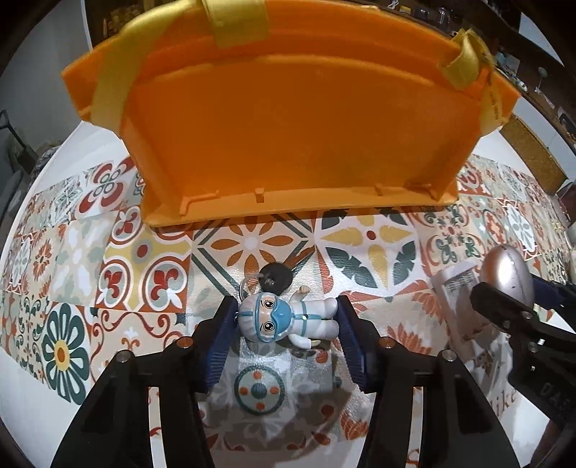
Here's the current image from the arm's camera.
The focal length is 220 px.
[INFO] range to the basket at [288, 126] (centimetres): 10.9
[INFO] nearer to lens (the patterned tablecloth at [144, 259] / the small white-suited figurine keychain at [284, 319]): small white-suited figurine keychain
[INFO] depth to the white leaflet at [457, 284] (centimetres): 13.4
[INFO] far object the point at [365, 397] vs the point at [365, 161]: point at [365, 161]
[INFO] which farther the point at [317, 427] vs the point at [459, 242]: point at [459, 242]
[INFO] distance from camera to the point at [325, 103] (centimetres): 9.4
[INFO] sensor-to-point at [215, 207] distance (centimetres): 15.5
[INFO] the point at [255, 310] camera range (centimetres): 9.8
